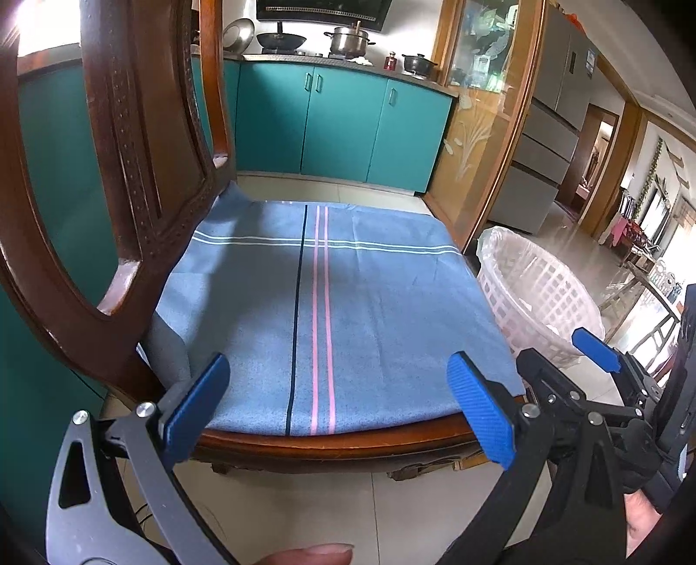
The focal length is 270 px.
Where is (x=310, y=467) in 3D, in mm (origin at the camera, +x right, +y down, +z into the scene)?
(-25, 181, 212)

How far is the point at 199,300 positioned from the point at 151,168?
15.9cm

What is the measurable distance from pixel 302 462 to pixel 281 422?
2.10 inches

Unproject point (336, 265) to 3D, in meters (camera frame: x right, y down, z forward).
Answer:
(0.000, -0.020, 0.360)

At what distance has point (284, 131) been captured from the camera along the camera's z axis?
136.6 centimetres

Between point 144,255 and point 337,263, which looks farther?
point 337,263

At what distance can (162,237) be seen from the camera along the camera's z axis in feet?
0.696

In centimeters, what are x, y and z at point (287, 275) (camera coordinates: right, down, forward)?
(-6.3, -0.5, 33.3)

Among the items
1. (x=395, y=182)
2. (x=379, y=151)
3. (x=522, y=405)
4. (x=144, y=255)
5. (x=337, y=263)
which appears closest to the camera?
(x=522, y=405)

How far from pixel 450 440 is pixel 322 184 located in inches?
62.39

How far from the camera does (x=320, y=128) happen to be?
4.509 feet

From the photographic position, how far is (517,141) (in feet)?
2.777

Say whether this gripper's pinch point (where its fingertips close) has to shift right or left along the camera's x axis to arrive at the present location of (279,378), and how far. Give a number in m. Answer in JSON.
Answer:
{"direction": "left", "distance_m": 0.052}

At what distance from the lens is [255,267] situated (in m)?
0.337

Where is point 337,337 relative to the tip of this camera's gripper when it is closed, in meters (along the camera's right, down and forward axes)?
(0.000, 0.025, 0.143)

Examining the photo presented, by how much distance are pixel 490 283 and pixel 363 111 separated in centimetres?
138.3

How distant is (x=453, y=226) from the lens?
1.372m

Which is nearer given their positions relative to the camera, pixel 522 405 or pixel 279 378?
pixel 522 405

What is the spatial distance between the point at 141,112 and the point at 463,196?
1.426m

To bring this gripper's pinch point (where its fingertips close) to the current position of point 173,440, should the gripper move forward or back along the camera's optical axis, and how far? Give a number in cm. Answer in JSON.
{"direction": "back", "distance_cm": 7.4}

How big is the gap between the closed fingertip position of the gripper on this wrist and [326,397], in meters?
0.112

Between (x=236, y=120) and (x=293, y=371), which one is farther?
(x=236, y=120)

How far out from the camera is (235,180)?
0.423 m

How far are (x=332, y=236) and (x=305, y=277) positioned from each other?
0.104 meters

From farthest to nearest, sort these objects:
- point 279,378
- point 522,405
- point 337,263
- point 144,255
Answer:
point 337,263
point 279,378
point 144,255
point 522,405

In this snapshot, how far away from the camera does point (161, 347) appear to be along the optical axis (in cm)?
18.5

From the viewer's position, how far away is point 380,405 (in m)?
0.216
